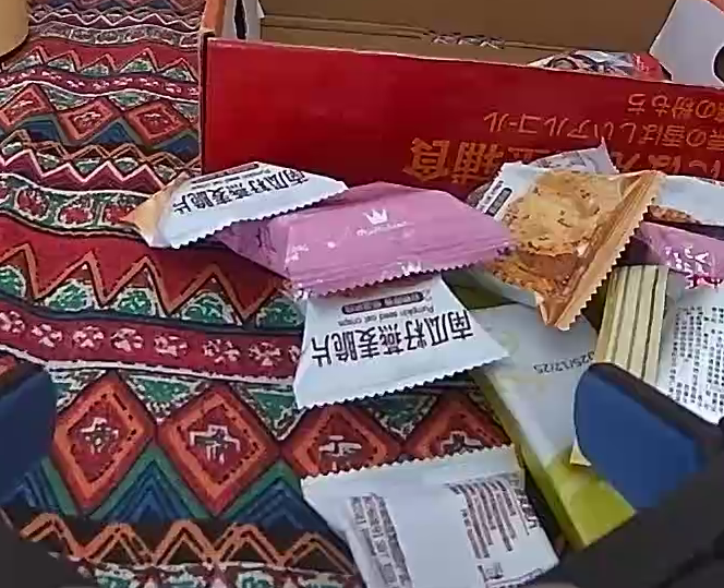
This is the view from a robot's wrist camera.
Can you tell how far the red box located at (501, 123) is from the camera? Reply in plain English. The red box located at (501, 123) appears at a camera distance of 0.330m.
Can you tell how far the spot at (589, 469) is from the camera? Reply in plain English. The spot at (589, 469) appears at a camera distance of 0.207m.
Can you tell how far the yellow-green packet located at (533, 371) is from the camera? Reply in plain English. The yellow-green packet located at (533, 371) appears at a camera distance of 0.244m.
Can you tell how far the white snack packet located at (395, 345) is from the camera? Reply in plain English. The white snack packet located at (395, 345) appears at a camera distance of 0.241m.
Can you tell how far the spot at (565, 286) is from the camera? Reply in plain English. The spot at (565, 286) appears at a camera distance of 0.246m.
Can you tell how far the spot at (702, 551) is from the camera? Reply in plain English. The spot at (702, 551) appears at a camera distance of 0.072m.
